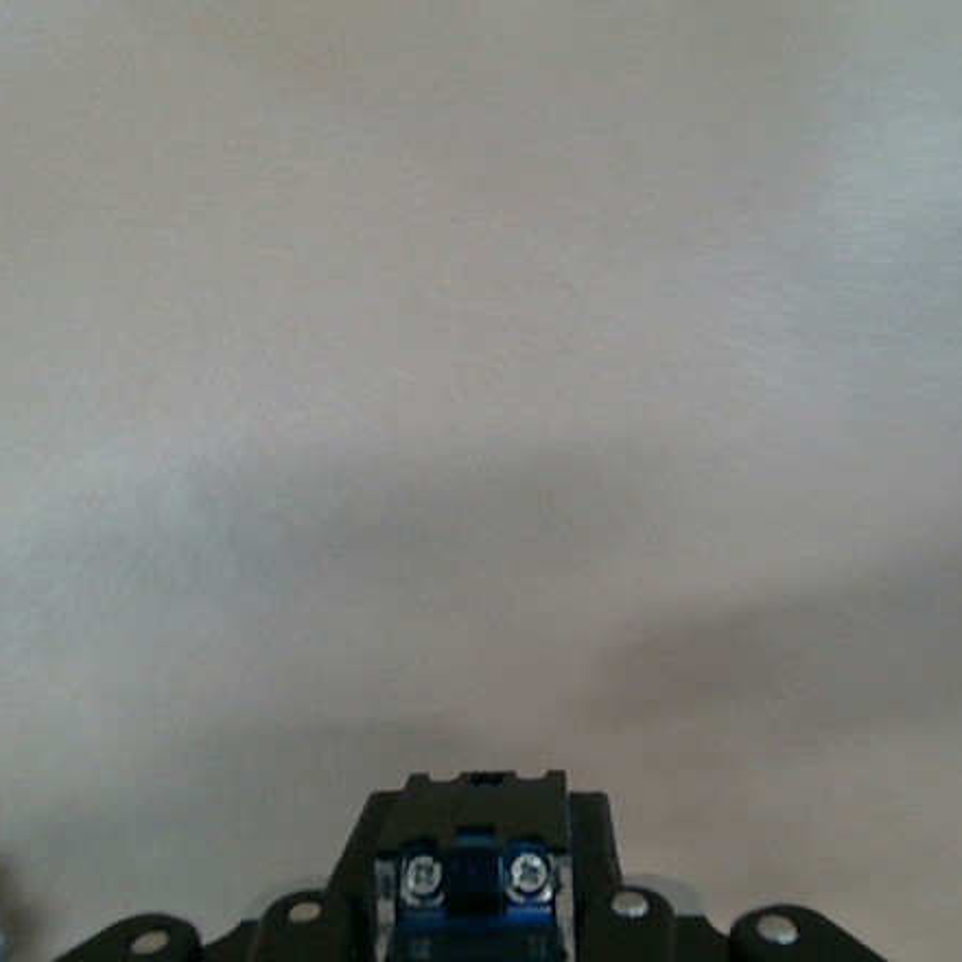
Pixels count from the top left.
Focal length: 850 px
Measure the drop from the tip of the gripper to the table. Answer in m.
~0.060 metres
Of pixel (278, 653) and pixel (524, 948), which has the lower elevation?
pixel (278, 653)
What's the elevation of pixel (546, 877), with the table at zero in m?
~0.104 metres
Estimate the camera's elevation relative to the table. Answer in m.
~0.213 metres
